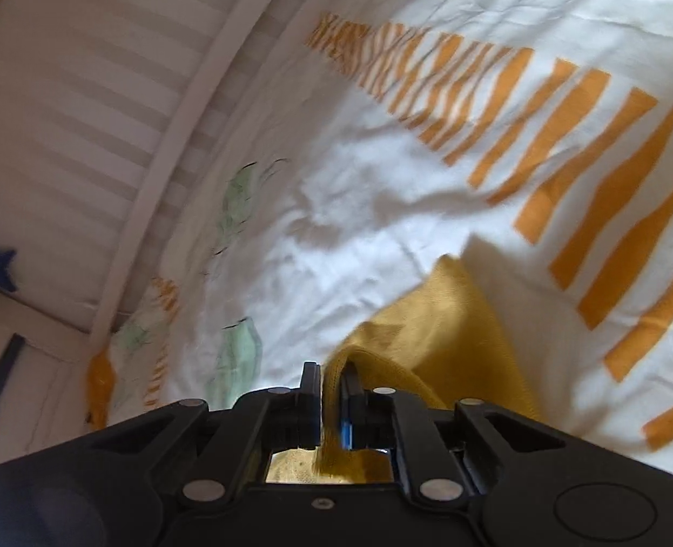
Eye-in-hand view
Input: Can the camera see the duvet right now? Answer yes or no.
Output: yes
Input: which of the spot at column 377, row 382 and the spot at column 186, row 236 does the camera see from farther away
Output: the spot at column 186, row 236
